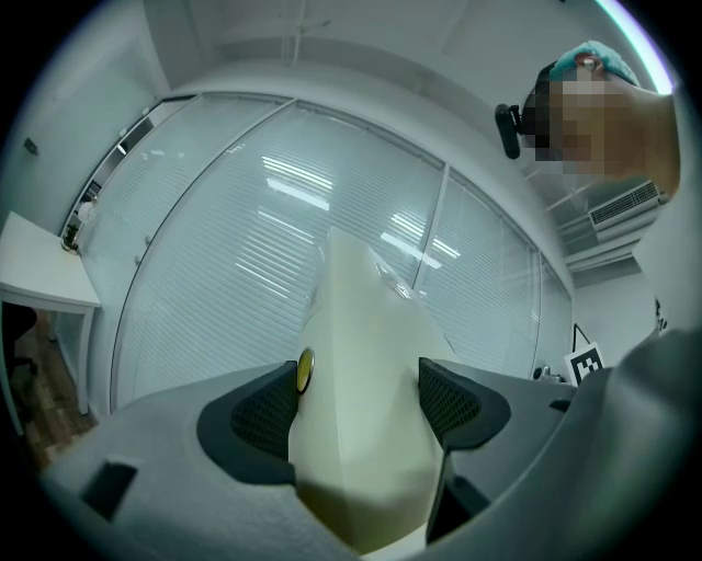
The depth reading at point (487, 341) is 26.9 in.
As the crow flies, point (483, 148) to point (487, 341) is 71.4 in.
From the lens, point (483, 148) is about 45.1 in away.
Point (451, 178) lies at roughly 35.4 in from the camera.
